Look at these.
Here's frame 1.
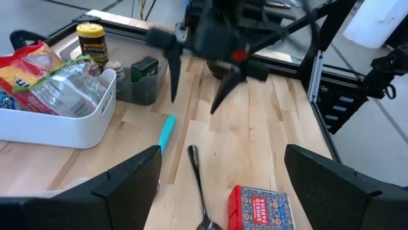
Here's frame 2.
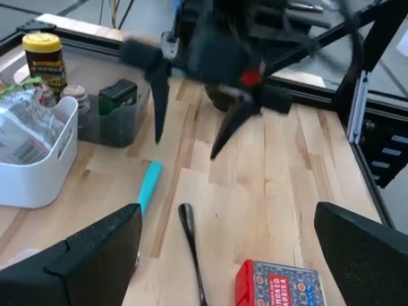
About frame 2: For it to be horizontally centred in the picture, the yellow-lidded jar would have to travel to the right.
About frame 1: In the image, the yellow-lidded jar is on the left.
